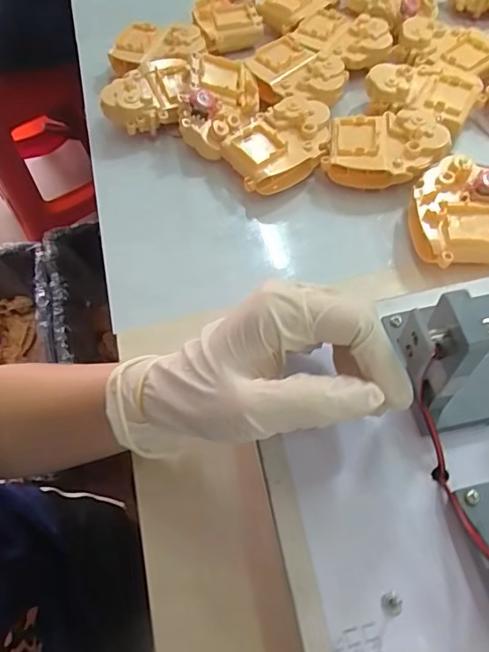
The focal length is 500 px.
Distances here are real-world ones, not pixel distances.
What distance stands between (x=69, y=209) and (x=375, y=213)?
98.7 cm

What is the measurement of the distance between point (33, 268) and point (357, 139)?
0.842 m

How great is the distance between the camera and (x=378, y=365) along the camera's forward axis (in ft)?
0.680

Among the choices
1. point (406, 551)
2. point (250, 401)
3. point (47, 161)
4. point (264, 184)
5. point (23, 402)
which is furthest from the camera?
point (47, 161)

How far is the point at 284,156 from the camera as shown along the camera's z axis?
0.417m

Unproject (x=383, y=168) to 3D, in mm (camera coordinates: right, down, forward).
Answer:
(116, -132, 415)

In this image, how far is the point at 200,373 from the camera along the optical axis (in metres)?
0.228

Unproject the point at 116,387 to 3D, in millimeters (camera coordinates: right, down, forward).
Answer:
(-70, 33, 271)

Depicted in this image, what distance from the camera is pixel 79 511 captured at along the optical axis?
479mm

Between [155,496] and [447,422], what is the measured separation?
189 mm

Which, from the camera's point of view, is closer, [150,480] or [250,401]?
[250,401]

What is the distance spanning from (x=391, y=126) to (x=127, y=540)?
1.463 ft

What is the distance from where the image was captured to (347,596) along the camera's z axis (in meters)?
0.225

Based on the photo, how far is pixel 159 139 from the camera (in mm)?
478

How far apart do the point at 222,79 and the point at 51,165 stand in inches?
54.42

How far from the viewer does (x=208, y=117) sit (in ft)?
1.443

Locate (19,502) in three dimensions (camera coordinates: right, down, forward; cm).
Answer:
(-21.1, 16.6, 46.7)

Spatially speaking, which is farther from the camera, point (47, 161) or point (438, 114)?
point (47, 161)

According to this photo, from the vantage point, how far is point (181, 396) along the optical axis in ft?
0.774

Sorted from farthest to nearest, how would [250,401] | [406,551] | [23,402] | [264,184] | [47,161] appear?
[47,161]
[264,184]
[23,402]
[406,551]
[250,401]

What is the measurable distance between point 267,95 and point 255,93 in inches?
1.20

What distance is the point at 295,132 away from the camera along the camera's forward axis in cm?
43.5

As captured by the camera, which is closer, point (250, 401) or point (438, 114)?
point (250, 401)
